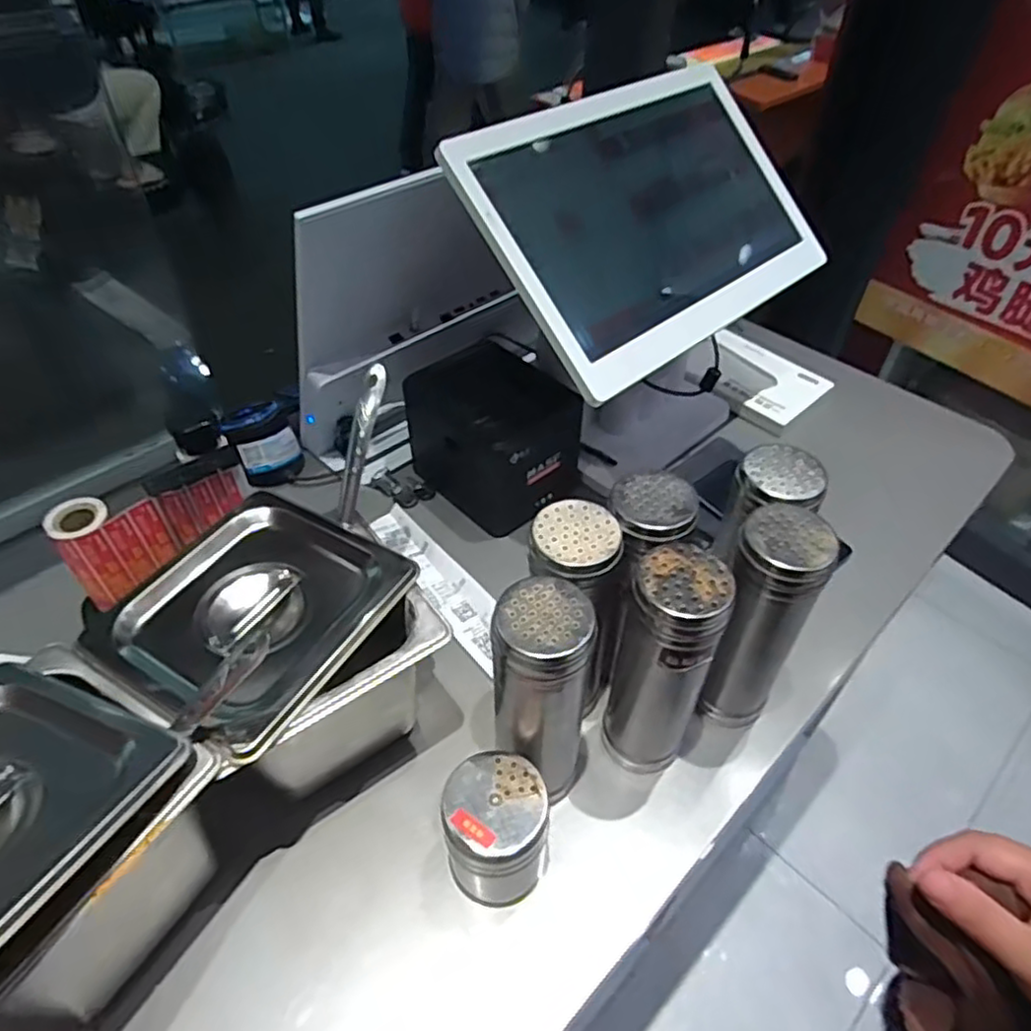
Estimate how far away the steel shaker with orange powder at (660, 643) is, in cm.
50.2
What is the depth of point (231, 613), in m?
0.470
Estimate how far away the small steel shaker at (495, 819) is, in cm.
47.1
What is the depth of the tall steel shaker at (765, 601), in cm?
53.0
